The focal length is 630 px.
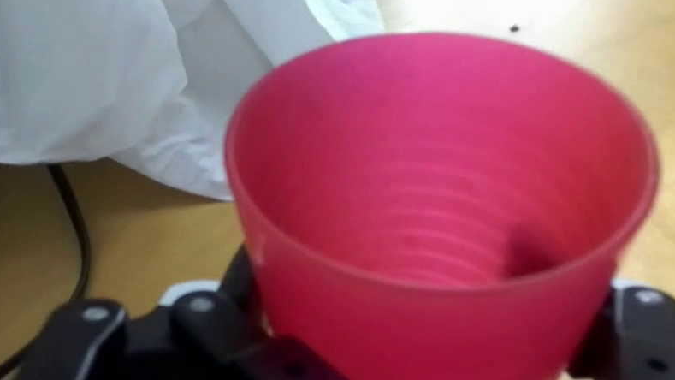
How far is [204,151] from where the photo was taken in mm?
247

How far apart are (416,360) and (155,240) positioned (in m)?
0.15

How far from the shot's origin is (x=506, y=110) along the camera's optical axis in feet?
0.45

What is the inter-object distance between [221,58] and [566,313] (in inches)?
8.38

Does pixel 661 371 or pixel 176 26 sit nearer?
pixel 661 371

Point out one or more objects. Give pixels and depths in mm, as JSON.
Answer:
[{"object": "cup", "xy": [438, 234], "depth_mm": 157}]

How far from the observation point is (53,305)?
20.7 cm

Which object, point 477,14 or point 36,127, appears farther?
point 477,14

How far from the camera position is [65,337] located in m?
0.10

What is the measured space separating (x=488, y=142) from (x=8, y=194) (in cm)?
20.2

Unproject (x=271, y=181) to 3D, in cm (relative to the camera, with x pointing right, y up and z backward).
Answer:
(-1.4, 0.2, -12.8)

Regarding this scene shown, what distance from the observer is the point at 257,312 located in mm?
127

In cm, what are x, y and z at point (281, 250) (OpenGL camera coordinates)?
(-0.9, -0.9, -9.7)

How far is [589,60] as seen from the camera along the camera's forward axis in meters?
0.29

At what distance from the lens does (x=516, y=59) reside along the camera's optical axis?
0.427ft

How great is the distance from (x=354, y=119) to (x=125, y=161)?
4.97 inches

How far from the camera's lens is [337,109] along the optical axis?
136 millimetres

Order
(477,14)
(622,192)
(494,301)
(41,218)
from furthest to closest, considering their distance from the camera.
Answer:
(477,14)
(41,218)
(622,192)
(494,301)
